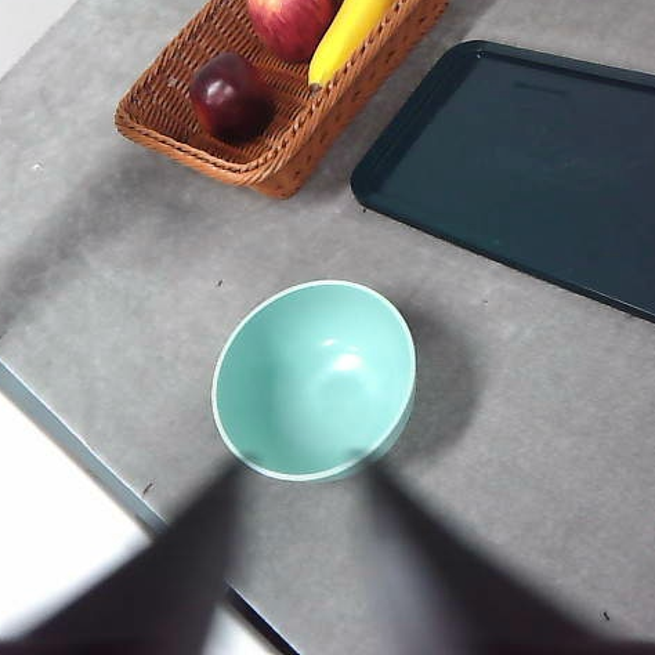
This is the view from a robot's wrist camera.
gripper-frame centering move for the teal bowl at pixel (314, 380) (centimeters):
right by 1, then down by 10
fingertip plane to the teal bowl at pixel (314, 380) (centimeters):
25
